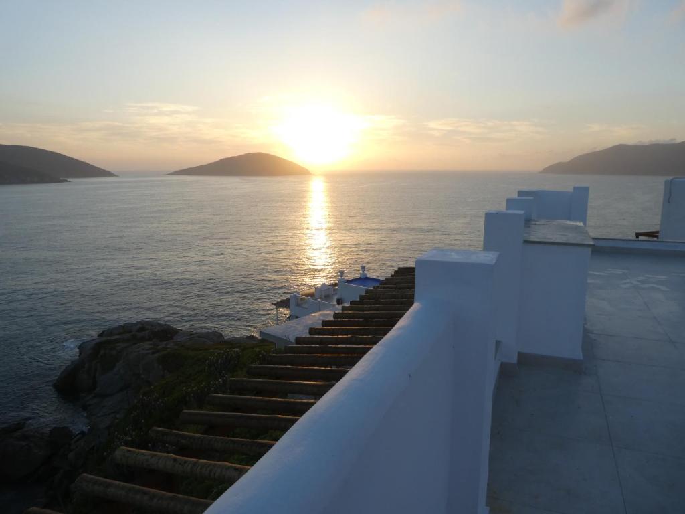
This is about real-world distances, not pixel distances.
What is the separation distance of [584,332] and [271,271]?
50.5m

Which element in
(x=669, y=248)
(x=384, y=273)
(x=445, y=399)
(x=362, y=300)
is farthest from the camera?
(x=384, y=273)

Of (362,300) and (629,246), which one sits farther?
(629,246)

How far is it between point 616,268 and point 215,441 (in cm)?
1210

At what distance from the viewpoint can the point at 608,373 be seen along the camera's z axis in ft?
21.2

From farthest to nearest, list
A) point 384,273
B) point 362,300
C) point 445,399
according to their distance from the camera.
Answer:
point 384,273, point 362,300, point 445,399

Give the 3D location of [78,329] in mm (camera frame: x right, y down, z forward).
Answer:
(-21026, 5783, 37594)

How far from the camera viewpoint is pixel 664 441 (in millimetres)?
5000

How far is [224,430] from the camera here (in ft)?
9.09

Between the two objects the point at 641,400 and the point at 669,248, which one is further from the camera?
the point at 669,248

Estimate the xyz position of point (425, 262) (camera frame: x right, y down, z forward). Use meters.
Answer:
(0.52, 0.03, 2.97)

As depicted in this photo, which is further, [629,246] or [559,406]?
[629,246]

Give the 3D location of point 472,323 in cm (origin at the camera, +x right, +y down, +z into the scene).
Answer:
(82, 42, 298)

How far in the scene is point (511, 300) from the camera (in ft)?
20.8

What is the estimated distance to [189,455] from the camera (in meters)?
2.56

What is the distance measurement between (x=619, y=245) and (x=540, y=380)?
30.3 feet

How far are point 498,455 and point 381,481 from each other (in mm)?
3449

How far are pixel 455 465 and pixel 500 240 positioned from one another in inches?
138

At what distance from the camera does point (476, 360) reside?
3039 mm

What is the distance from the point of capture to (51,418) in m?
25.8

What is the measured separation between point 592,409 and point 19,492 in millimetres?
22616

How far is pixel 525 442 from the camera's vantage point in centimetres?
506

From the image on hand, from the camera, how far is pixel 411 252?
62.3 m
